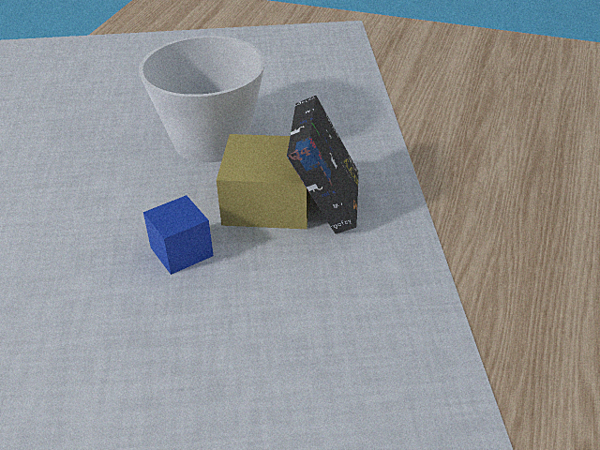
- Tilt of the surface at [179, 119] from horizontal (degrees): 76°
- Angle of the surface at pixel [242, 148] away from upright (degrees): 90°
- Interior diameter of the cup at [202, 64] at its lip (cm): 9 cm
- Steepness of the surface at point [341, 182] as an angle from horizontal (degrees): 64°
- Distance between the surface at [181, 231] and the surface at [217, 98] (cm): 11 cm
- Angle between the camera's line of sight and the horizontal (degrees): 41°
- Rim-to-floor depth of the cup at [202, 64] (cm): 6 cm
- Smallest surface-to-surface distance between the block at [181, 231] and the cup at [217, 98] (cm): 7 cm
